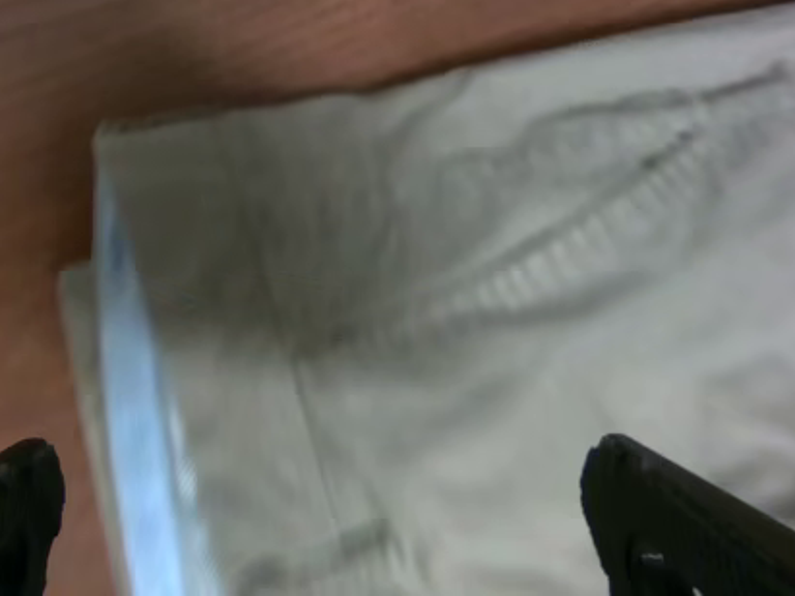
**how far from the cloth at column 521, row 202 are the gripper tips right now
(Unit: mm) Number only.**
138

